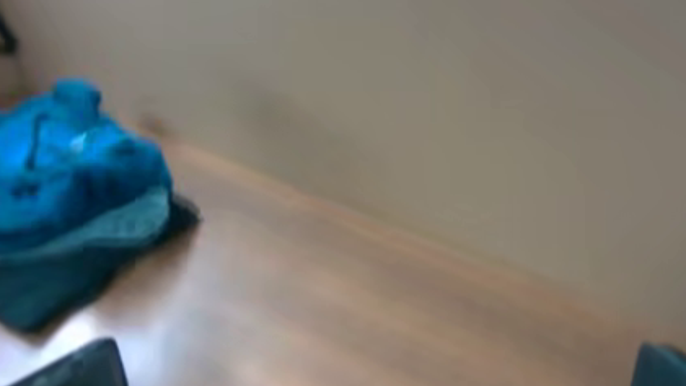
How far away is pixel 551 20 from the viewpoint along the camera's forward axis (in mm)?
530

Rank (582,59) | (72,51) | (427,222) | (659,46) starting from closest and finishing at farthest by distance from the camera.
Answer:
(659,46) < (582,59) < (427,222) < (72,51)

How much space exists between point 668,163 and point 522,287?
0.270 metres

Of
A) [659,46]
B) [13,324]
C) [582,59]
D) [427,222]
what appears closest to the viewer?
[659,46]

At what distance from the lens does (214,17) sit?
2.501ft

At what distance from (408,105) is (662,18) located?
308 mm

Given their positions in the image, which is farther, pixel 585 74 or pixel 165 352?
pixel 165 352

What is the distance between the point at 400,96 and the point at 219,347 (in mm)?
382

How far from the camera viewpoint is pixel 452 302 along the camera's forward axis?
714mm

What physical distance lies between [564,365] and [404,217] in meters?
0.302

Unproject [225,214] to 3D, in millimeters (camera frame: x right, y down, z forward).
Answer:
(-177, 32, 831)

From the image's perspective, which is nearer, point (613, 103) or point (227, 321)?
point (613, 103)

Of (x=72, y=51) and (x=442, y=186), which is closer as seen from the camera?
(x=442, y=186)

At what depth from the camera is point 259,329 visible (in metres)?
0.672

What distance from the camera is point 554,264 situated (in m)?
0.716

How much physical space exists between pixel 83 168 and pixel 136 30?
12.08 inches

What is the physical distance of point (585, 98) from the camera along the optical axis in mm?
559

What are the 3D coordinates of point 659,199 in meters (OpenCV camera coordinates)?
(0.370, 0.008, 0.585)

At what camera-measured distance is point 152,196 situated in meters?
0.747

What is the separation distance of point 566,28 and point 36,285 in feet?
2.230

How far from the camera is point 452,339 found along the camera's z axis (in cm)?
66.8

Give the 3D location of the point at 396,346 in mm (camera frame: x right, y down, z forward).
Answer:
(68, 190, 660)

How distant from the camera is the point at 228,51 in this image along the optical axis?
78.6 centimetres
